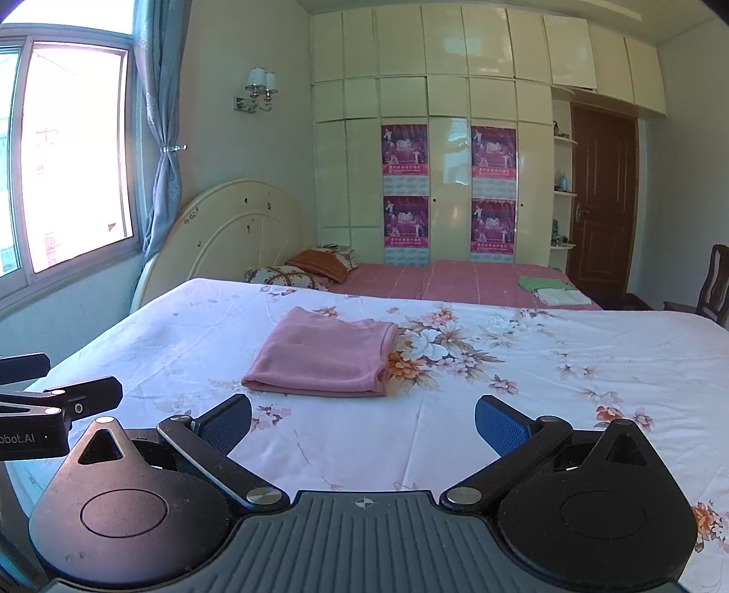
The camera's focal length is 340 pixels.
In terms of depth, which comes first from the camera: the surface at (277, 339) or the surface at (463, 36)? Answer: The surface at (277, 339)
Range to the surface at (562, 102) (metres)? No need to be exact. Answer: 2.3 m
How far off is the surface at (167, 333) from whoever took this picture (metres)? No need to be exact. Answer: 0.7 m
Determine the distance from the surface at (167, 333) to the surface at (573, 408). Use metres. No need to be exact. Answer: 0.9 m
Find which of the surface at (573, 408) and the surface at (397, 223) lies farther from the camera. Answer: The surface at (397, 223)
